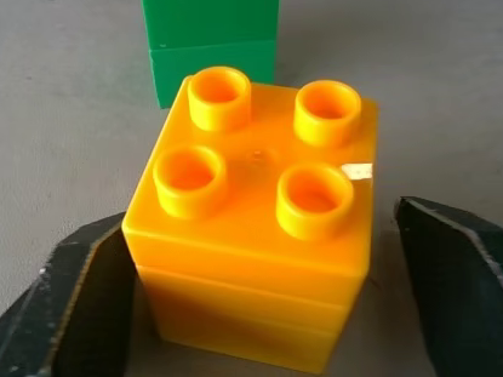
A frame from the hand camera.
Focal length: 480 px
### From the image, estimate how long the yellow cube @ [257, 229] really is.
0.051 metres

### Tell me the width of the yellow cube @ [257, 229] in the real world.
0.036 metres

### Give the depth of the yellow cube @ [257, 229] relative to the camera.
0.069 metres

